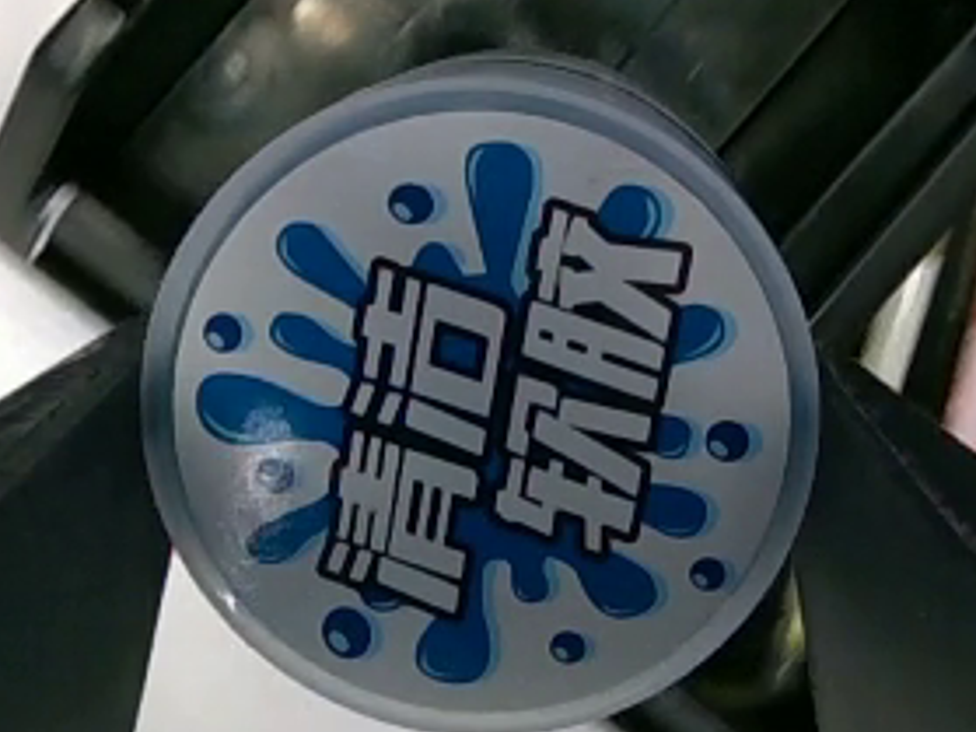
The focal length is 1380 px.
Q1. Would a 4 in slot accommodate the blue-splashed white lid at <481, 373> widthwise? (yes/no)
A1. yes

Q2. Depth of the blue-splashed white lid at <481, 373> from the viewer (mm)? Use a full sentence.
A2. From the lens, the blue-splashed white lid at <481, 373> is about 126 mm away.

